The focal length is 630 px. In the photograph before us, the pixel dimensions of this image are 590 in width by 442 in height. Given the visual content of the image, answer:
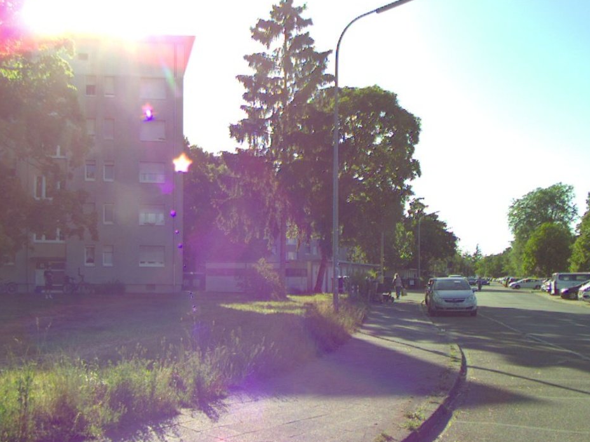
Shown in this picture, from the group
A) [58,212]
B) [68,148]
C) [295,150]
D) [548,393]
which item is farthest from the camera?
[295,150]

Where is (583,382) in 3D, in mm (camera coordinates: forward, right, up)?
(9899, 4120, -2290)

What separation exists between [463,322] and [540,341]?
5.57m

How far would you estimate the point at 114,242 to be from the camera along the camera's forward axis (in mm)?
39438

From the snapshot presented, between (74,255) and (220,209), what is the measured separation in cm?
1094

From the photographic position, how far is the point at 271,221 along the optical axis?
34931 millimetres

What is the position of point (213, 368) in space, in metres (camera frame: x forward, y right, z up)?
(8.06, -1.05, -1.84)

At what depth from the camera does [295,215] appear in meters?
33.4

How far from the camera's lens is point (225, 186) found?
35136mm

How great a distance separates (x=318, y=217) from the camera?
34.6m

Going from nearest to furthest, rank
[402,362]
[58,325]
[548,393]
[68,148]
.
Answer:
[548,393] < [402,362] < [58,325] < [68,148]

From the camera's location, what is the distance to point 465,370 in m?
10.8

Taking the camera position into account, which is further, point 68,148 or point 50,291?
point 50,291

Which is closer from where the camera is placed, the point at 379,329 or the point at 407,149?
the point at 379,329

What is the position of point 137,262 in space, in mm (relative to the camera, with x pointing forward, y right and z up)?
(39720, -10138, -2526)

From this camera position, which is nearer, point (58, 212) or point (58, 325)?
point (58, 325)

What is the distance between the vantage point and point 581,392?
356 inches

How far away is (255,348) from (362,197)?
30.5m

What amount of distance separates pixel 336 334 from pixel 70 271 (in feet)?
96.2

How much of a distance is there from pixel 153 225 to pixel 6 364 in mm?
32496

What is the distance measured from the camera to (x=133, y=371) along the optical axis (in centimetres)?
752

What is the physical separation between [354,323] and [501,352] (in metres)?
5.13

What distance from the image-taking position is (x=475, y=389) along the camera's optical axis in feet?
30.5
